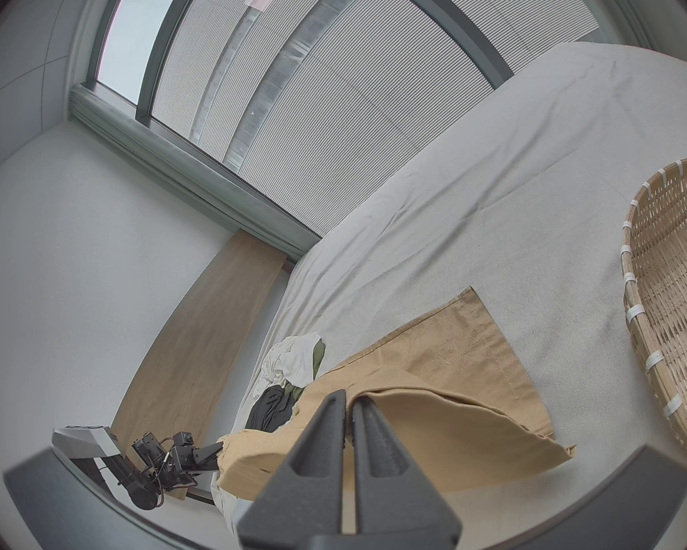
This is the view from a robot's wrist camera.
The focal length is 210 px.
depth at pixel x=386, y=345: 37.9 centimeters
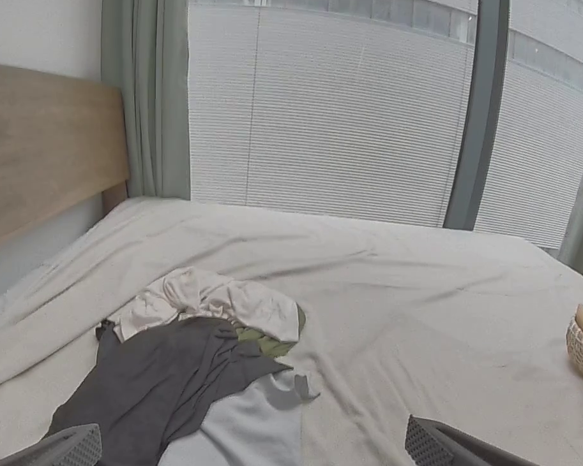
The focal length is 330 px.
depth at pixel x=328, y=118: 148.7 centimeters
